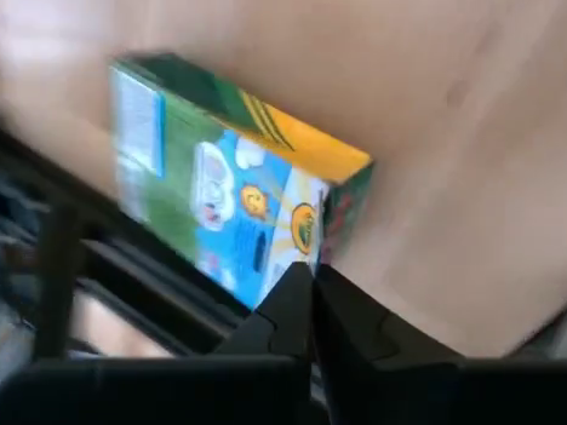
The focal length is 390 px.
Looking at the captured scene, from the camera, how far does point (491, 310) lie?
146mm

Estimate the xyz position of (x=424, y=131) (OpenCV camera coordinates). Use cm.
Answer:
(4.5, -2.6, 12.7)

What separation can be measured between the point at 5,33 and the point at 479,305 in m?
0.251

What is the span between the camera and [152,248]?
0.665 feet

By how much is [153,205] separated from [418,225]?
0.105 metres

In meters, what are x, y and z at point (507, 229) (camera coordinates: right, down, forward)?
(0.074, 0.006, 0.130)

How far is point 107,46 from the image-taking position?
0.550ft

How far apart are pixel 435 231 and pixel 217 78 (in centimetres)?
9.8

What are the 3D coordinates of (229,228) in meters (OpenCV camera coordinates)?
(-0.019, 0.006, 0.141)

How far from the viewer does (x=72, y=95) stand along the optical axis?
0.192 m

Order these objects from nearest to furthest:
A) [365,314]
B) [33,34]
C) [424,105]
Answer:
[365,314], [424,105], [33,34]

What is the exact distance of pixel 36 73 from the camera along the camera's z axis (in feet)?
0.644

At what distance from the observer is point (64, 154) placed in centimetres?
21.8

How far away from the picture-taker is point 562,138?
111 mm

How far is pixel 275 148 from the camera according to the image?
0.392 feet

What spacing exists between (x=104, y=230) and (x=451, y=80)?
177mm

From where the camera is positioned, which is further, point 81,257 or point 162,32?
point 81,257

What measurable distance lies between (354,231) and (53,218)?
0.524ft

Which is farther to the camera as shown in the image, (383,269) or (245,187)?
(383,269)

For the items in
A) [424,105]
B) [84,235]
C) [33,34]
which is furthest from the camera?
[84,235]

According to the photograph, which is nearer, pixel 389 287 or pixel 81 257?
pixel 389 287

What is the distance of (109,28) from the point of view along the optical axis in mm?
162
